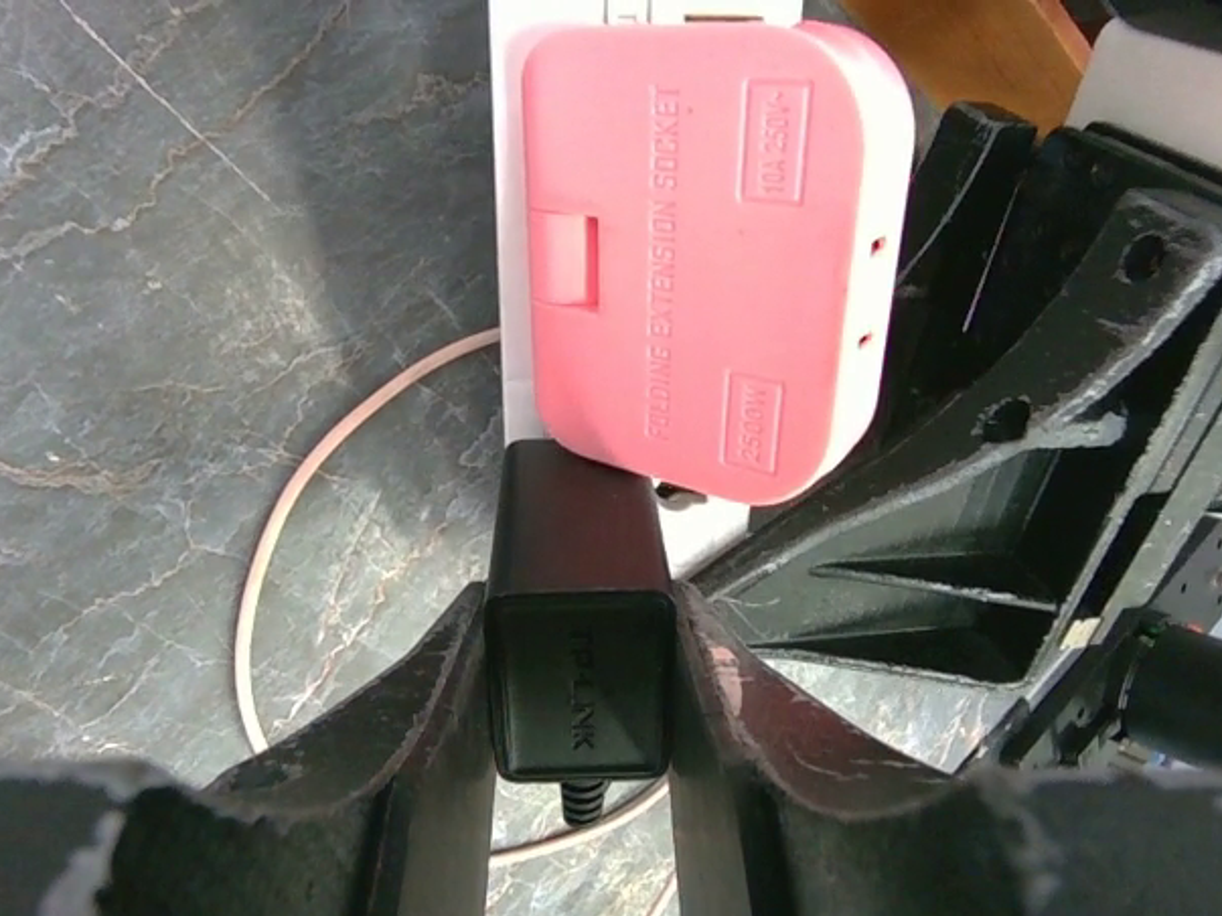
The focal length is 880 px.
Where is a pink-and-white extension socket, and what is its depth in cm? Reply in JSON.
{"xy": [704, 244], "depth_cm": 11.8}
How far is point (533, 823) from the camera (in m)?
0.244
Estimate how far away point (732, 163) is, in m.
0.111
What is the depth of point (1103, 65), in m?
0.171
